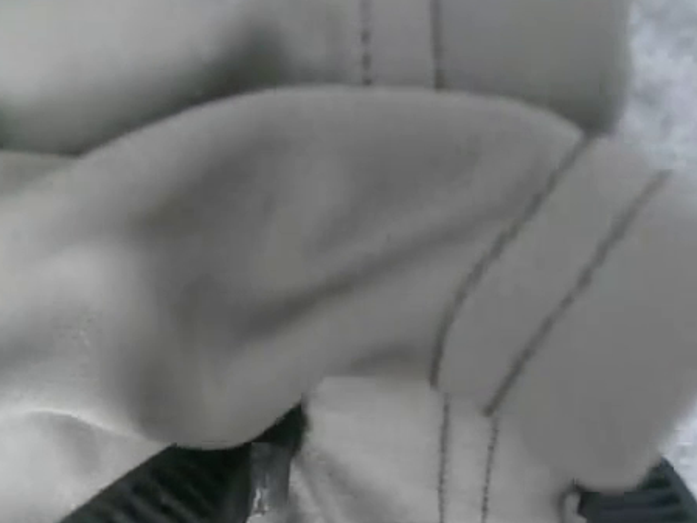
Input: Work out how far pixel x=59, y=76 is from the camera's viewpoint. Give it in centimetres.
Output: 9.0 cm
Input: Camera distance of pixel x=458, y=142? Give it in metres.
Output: 0.092 m
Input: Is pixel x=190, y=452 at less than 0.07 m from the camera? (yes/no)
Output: no
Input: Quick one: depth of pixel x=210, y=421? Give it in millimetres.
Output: 114 mm
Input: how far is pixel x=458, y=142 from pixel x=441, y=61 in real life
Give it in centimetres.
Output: 1.0 cm
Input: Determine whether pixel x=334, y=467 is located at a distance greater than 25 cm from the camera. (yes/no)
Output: no
